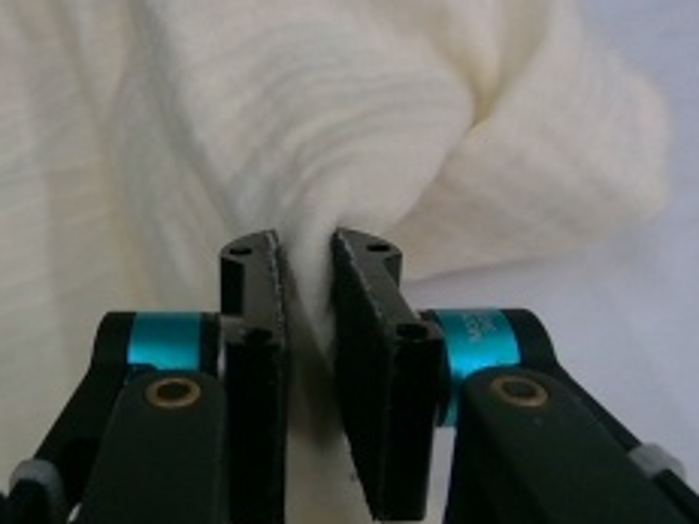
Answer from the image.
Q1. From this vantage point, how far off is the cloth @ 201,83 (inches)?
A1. 6.2 inches

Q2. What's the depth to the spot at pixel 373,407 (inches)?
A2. 3.3 inches

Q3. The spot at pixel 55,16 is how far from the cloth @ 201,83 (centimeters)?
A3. 8.6 centimeters

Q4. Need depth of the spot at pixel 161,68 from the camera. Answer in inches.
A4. 6.3 inches

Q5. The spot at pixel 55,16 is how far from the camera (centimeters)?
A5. 20.4 centimeters

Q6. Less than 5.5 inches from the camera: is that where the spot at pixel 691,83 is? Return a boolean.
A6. false

